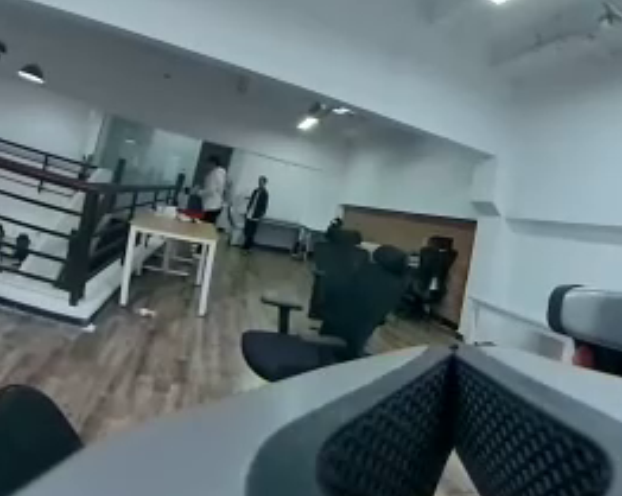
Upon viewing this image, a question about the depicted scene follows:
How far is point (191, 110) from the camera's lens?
6.174m

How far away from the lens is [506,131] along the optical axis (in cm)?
342.0

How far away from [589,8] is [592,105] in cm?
91.1

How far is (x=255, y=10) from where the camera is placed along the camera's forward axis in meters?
2.710

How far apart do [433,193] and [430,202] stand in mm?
146

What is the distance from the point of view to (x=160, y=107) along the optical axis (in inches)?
240.16

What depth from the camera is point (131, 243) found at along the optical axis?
3388mm

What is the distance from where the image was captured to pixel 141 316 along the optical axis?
328.8cm

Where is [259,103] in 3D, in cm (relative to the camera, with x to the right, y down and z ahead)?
(-99.5, -248.1, 622.6)

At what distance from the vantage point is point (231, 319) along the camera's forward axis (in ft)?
12.339

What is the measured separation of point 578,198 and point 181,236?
361.8 cm

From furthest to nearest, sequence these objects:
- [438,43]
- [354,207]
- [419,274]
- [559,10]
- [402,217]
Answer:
1. [354,207]
2. [402,217]
3. [419,274]
4. [438,43]
5. [559,10]

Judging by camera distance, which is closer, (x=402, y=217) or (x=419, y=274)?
(x=419, y=274)

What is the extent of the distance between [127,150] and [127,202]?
271.7 cm

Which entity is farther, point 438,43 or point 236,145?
point 236,145

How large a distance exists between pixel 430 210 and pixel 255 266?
126.27 inches

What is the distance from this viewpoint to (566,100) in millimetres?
2644

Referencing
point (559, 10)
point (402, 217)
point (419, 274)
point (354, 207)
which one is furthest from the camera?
point (354, 207)

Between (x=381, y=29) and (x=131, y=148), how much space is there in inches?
207.03

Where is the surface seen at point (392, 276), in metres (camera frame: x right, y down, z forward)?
(0.452, 0.170, 2.038)

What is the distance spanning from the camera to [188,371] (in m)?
2.524

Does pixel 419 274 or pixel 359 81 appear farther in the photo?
pixel 419 274

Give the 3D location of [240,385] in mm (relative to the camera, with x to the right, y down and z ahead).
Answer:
(-480, 894, 2466)
